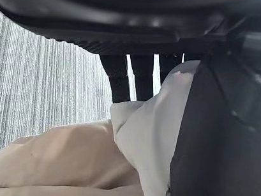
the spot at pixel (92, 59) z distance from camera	0.765 m.
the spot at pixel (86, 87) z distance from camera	0.719 m.
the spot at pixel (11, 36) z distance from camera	0.622 m.
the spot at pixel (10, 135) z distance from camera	0.557 m.
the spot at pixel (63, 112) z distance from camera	0.646 m.
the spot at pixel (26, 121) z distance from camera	0.585 m.
